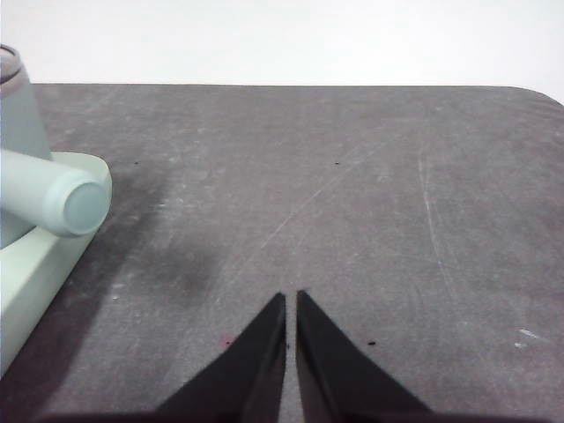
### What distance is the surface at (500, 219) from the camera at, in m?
0.359 m or so.

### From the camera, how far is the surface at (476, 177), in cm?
The depth is 42.2 cm.

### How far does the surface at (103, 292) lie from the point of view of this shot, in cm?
The surface at (103, 292) sits about 28.0 cm away.

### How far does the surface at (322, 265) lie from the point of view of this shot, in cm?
About 30.7 cm from the camera.

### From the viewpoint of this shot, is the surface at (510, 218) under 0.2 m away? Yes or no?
No.

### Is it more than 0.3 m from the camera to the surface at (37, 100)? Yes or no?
Yes.

